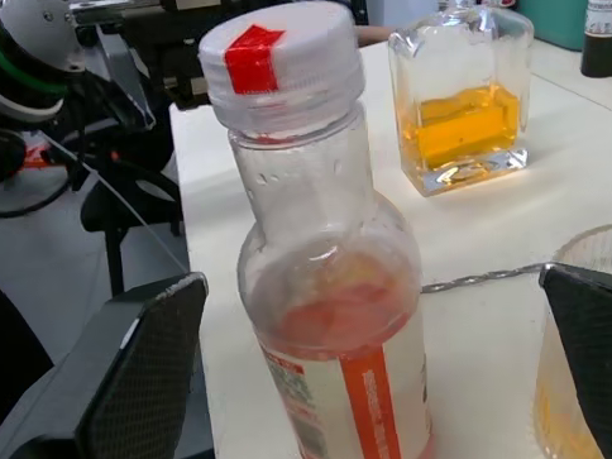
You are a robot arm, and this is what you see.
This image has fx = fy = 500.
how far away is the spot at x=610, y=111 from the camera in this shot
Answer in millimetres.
approx. 434 mm
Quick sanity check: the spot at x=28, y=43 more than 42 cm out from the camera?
no
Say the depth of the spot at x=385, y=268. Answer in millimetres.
approx. 151 mm
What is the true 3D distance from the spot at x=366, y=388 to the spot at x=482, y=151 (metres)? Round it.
approx. 0.27 m
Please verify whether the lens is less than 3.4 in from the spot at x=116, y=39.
no
